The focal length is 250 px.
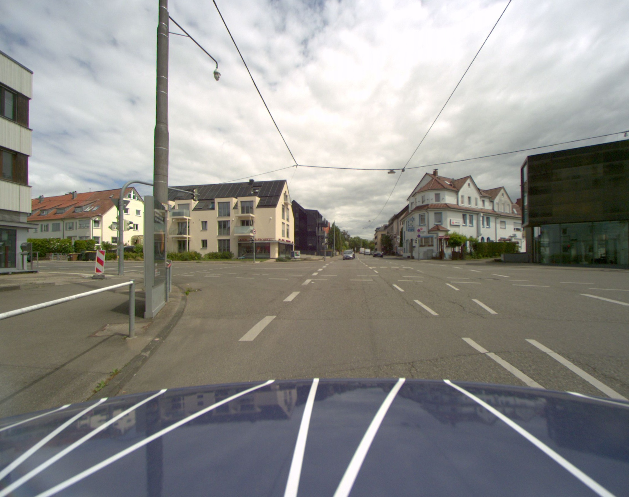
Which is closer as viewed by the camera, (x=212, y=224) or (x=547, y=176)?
(x=547, y=176)

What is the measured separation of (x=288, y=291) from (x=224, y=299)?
2286 mm

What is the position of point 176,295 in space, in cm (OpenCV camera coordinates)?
(-473, 162, 874)

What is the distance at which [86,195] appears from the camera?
53647 mm

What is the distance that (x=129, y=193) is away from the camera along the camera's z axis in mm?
49918

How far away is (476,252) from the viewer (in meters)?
33.5

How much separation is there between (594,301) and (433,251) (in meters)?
30.1

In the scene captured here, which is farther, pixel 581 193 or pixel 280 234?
pixel 280 234

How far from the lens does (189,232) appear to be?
3783 cm

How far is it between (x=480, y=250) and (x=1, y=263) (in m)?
43.3

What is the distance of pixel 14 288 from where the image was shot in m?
8.61

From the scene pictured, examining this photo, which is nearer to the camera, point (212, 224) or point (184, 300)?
point (184, 300)

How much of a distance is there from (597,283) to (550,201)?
14.4 meters

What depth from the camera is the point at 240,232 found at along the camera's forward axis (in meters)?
35.7

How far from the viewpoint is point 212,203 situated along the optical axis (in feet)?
130

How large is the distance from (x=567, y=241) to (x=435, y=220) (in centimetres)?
2832

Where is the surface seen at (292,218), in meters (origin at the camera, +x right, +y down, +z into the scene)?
(-3.91, -5.20, 45.01)

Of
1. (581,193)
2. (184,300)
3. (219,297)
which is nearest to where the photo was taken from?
(184,300)

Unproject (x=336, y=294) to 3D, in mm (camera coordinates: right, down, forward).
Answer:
(763, 1615, 8806)

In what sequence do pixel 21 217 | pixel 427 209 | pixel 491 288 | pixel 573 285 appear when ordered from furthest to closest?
pixel 427 209
pixel 21 217
pixel 573 285
pixel 491 288

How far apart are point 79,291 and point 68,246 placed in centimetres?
4239

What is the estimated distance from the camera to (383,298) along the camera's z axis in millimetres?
8013

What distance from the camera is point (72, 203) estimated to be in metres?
51.6
